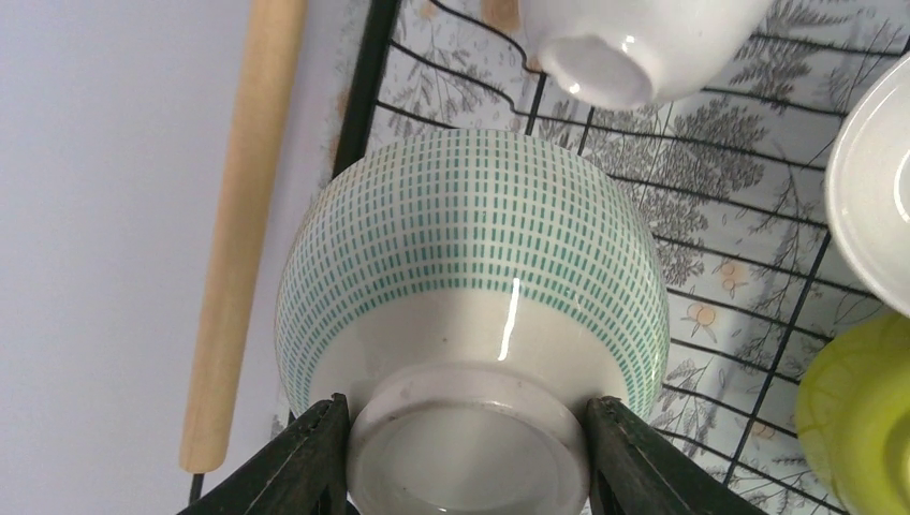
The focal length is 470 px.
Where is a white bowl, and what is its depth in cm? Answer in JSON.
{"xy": [472, 297], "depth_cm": 8.8}
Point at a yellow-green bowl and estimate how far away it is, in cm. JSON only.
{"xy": [854, 388], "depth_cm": 19.4}
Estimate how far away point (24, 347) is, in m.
0.28
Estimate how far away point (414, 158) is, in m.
0.10
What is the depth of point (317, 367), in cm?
9.9
